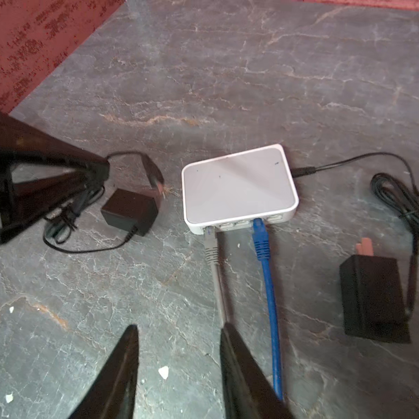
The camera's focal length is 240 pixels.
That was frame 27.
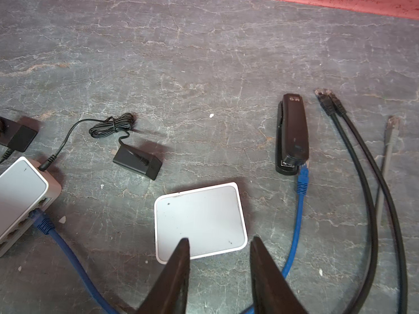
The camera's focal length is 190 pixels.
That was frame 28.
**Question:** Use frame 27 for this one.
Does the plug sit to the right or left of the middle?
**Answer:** Right

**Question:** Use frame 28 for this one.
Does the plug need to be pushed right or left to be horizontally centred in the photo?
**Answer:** Right

